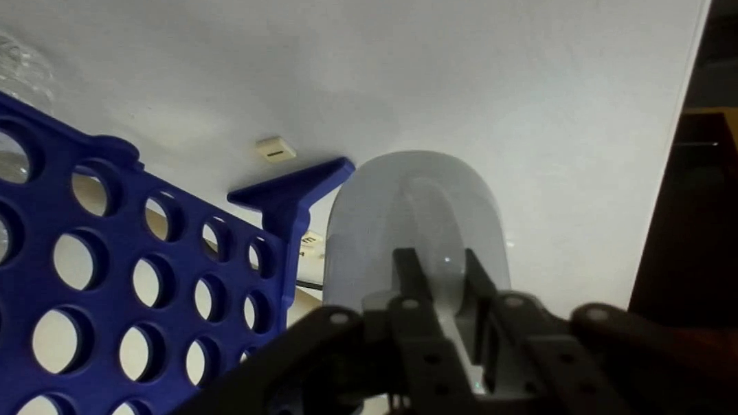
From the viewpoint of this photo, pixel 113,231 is 0.202 m away.
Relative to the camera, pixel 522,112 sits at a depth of 0.273 m.
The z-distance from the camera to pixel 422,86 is 0.252 m.
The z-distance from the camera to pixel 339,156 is 0.307 m.
